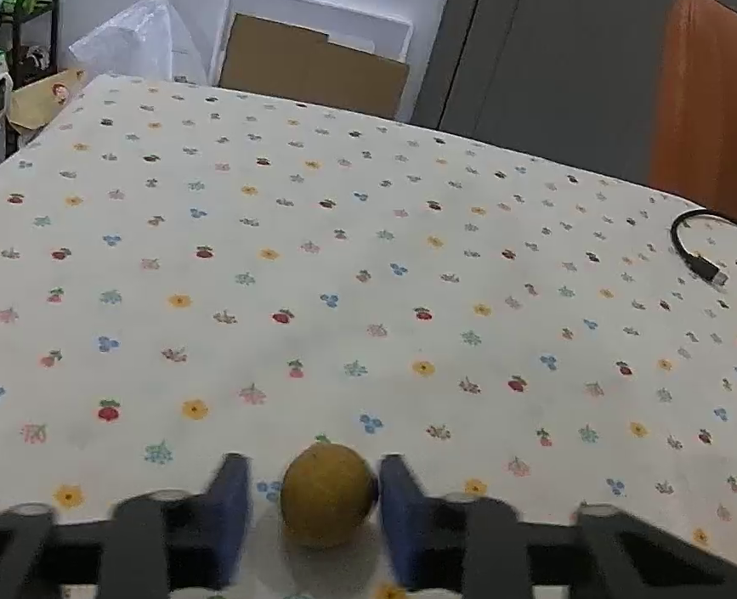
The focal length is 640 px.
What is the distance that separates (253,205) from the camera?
0.912ft

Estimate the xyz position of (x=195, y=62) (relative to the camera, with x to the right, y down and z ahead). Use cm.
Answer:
(-39.7, -55.8, 137.3)

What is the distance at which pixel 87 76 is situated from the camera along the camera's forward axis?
1301 millimetres

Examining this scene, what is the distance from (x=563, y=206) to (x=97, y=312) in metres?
0.265

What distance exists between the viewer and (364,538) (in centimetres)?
16.4

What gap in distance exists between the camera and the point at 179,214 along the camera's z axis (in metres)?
0.259

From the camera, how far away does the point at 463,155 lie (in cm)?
37.7

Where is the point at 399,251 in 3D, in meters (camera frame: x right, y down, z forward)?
(0.013, -0.021, 0.278)

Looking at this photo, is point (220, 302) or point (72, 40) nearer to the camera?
point (220, 302)

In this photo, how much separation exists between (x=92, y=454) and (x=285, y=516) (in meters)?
0.057

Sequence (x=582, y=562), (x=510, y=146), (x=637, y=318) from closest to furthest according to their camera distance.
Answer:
(x=582, y=562) → (x=637, y=318) → (x=510, y=146)

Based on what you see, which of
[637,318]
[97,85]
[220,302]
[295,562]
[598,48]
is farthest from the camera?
[598,48]

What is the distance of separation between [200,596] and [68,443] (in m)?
0.059

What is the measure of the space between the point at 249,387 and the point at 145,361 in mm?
34

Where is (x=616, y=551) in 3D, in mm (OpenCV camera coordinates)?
(37, 36, 82)

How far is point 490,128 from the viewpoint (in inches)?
62.46

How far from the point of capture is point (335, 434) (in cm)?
19.0

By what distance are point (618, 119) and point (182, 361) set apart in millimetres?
1607

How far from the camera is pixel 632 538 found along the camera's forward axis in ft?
0.286

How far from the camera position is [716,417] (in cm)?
24.3

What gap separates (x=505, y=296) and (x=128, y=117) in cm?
21.8

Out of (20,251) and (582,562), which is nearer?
(582,562)
